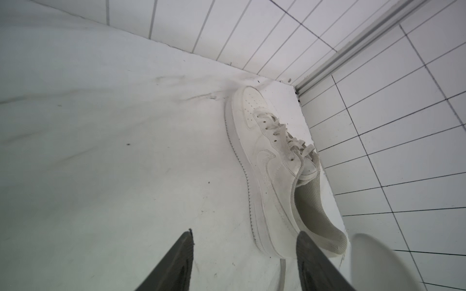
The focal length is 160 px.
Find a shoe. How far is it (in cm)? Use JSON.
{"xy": [280, 164], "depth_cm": 20.8}
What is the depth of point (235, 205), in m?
0.251
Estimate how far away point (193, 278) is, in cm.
18.8
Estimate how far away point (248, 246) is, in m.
0.242
